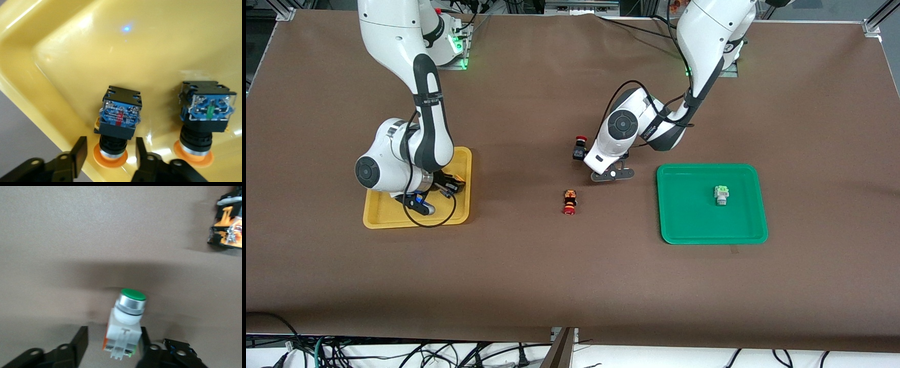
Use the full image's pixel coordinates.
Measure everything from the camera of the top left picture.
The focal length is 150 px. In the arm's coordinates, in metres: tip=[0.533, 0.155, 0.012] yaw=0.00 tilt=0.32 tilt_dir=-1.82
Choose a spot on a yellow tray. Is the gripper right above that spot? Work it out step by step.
Yellow tray: at (71, 57)
Spot straight below the gripper: (112, 145)
Offset right in the image ≈ -0.036 m
Offset up in the image ≈ 0.095 m
Image right, in the arm's axes = (cos(yaw), sin(yaw)) = (cos(0.00), sin(0.00)) = (1.000, 0.000)
Image up, in the arm's axes = (-sin(yaw), cos(yaw)) = (0.000, 1.000)
Move = offset right × image right + offset up × image up = -0.036 × (1.000, 0.000) + 0.095 × (0.000, 1.000) = (-0.036, 0.095) m
Goal = tip + move = (0.533, 0.155) + (-0.036, 0.095) = (0.497, 0.250) m
Length of the move = √((-0.036)² + 0.095²) = 0.102 m
Lined up (within 0.02 m)? 0.102 ≥ 0.02, so no
